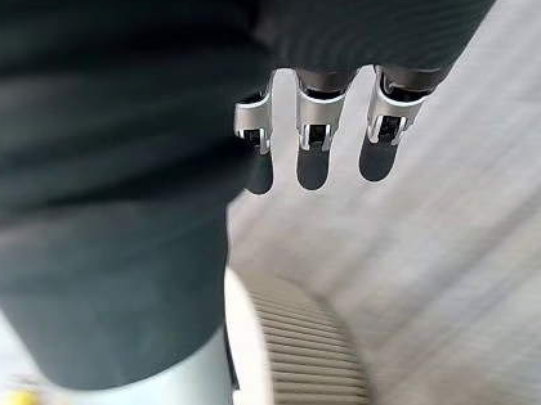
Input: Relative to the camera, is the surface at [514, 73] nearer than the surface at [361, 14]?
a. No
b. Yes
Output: a
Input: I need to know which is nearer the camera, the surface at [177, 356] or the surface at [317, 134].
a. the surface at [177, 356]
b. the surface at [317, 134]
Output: a
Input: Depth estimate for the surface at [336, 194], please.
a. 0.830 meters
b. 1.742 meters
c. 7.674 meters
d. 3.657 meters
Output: a
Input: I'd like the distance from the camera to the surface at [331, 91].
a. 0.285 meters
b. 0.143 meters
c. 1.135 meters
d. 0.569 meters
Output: b
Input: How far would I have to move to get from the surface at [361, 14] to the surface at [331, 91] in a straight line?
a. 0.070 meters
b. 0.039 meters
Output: a
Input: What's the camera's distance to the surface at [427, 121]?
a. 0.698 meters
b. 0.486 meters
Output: a
